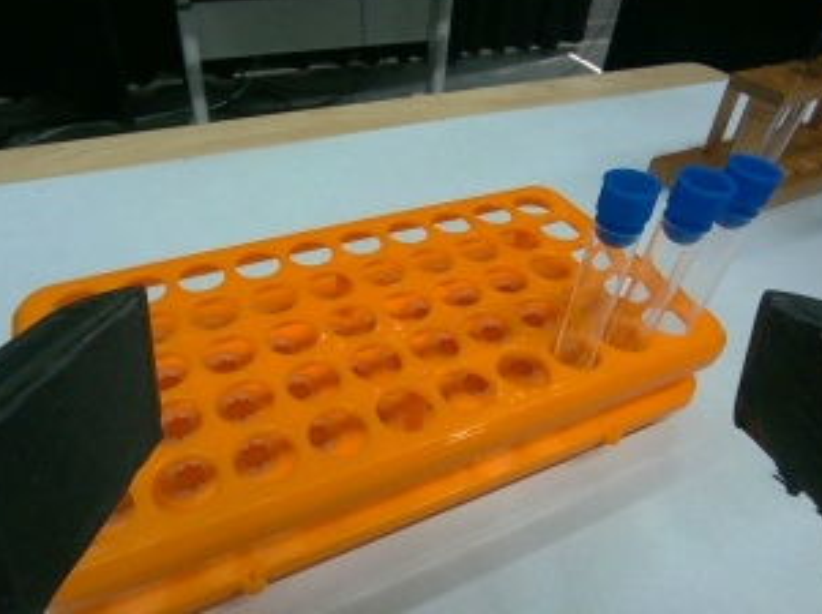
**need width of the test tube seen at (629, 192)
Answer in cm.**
About 1.4 cm.

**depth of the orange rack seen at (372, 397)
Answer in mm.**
About 189 mm.

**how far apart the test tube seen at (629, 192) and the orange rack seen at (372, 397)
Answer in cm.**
About 9.8 cm.

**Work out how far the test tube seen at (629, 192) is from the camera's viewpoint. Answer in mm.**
About 167 mm.

